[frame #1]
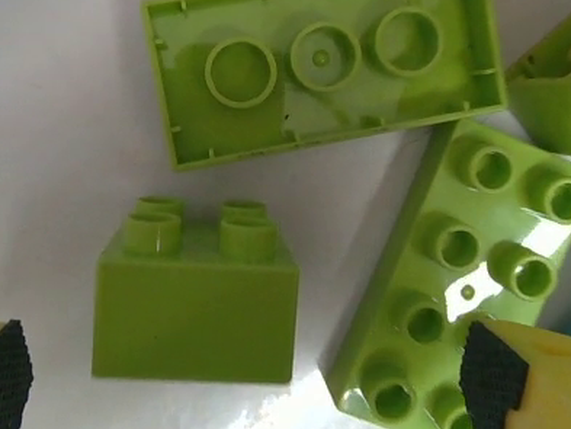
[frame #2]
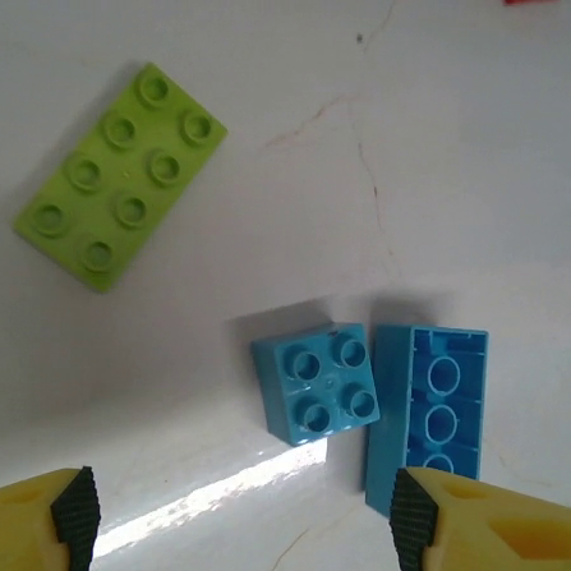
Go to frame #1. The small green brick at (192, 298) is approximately 1.2 inches in width.
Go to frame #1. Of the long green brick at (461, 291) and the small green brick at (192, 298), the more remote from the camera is the long green brick.
